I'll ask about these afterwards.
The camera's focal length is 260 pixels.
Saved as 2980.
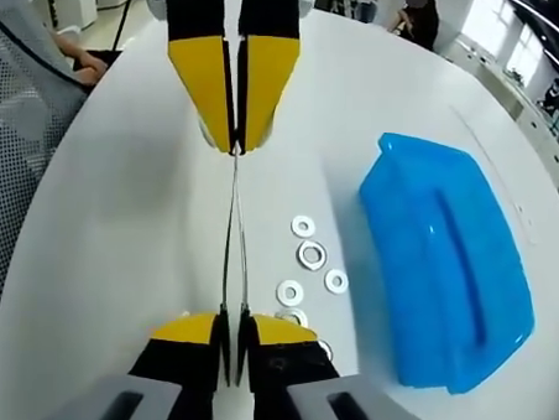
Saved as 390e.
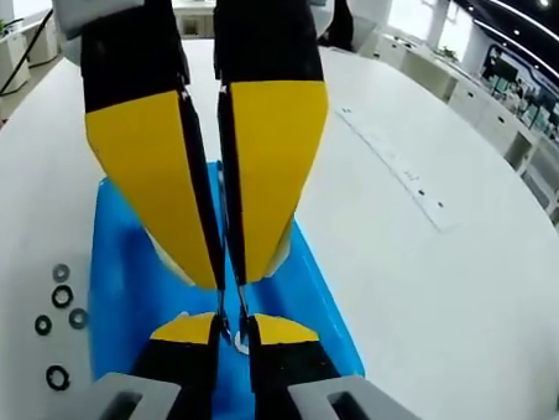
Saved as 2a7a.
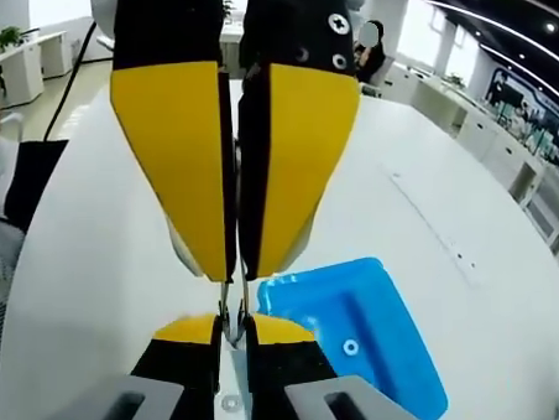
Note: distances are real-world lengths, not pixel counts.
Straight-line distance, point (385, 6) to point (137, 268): 4835 mm.
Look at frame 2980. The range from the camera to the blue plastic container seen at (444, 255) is 191 mm.
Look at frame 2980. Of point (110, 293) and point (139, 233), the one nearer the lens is point (110, 293).
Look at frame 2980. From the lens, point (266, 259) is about 156 mm away.
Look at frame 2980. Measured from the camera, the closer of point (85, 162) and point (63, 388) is point (63, 388).
